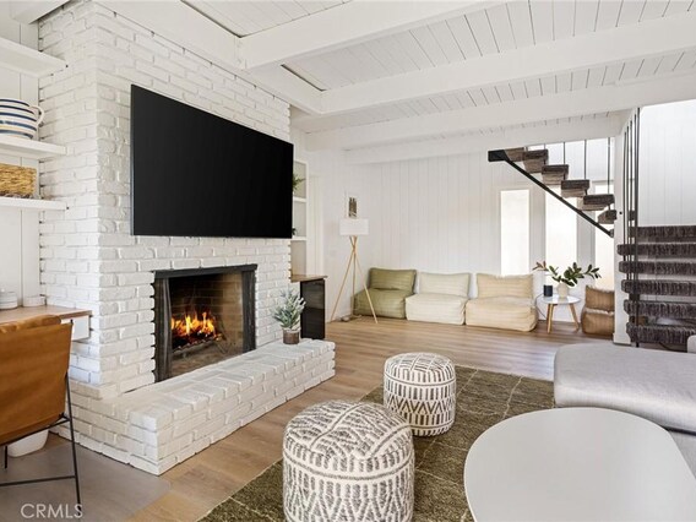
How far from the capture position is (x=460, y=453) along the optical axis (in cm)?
219

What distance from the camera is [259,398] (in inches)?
107

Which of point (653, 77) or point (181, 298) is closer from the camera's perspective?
point (181, 298)

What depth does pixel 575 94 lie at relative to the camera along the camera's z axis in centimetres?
386

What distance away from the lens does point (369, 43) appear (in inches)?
118

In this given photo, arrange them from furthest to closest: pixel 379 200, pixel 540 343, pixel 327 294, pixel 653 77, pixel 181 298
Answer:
pixel 379 200
pixel 327 294
pixel 540 343
pixel 653 77
pixel 181 298

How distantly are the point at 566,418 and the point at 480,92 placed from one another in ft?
10.5

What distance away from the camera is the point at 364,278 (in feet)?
23.2

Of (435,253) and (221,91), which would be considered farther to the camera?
(435,253)

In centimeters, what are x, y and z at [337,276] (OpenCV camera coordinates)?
(-16, 23, 624)

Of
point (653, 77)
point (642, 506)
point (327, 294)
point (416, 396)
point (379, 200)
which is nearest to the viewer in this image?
point (642, 506)

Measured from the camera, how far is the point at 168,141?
2458 mm

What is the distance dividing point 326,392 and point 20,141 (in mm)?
2478

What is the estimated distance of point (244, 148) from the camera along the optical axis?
10.1 ft

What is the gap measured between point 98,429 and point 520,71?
3.66 metres

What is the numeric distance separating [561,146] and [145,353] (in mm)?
6188

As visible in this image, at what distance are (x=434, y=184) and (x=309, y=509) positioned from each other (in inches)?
236

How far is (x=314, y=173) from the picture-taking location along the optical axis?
221 inches

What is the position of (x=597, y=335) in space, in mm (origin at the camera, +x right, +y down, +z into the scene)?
(3171, 941, 5140)

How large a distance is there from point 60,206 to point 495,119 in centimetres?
390

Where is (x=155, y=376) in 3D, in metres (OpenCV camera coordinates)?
(-1.22, 0.73, 2.58)

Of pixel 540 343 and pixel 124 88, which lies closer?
pixel 124 88

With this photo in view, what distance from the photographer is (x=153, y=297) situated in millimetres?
2582
